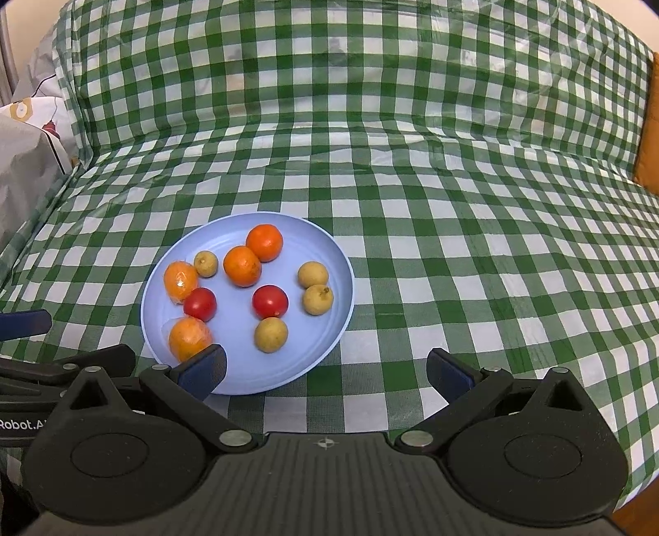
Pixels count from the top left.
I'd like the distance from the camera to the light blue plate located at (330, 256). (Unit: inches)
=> 11.8
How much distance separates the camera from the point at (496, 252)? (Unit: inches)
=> 12.7
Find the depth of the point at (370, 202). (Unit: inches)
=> 14.5
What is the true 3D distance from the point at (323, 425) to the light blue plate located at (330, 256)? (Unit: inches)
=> 6.2
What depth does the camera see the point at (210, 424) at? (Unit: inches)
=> 2.4
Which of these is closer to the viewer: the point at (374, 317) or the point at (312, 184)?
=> point at (374, 317)
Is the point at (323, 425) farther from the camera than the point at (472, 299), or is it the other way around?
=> point at (472, 299)
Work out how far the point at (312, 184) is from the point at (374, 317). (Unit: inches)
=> 8.0
